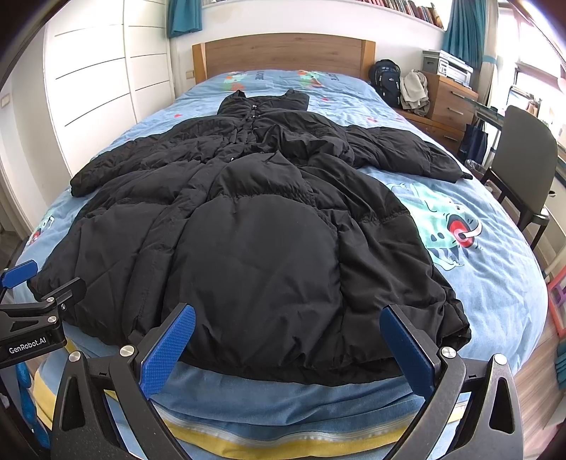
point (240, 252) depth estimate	7 in
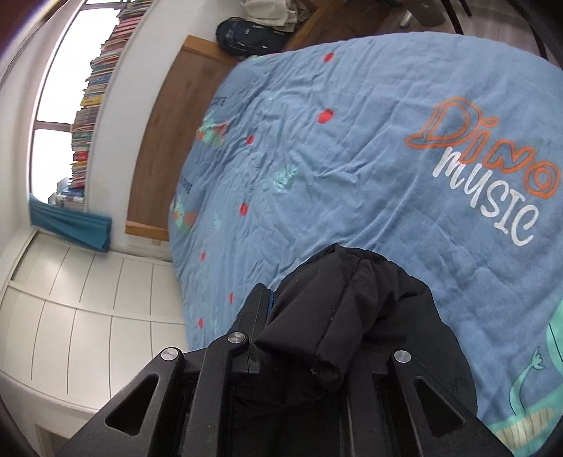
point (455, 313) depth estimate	7 in
